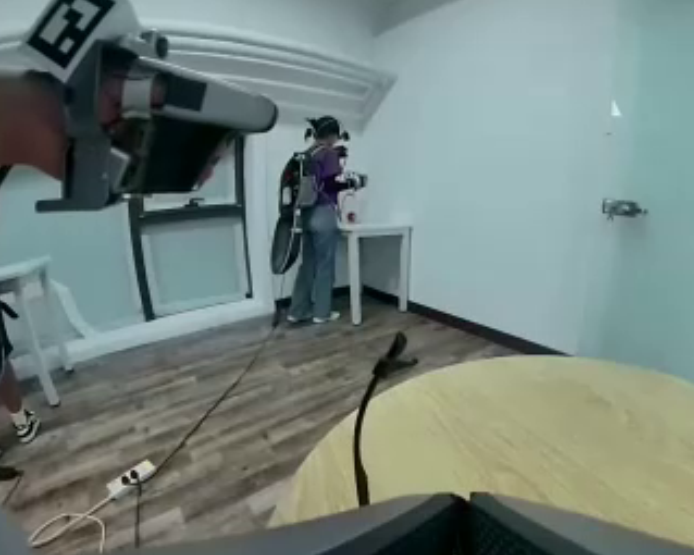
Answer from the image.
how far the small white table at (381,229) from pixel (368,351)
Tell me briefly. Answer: They're about 0.92 m apart.
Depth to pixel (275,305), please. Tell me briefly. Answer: It's roughly 3.07 m from the lens.
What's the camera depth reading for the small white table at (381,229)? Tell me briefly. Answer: That's 2.49 m.
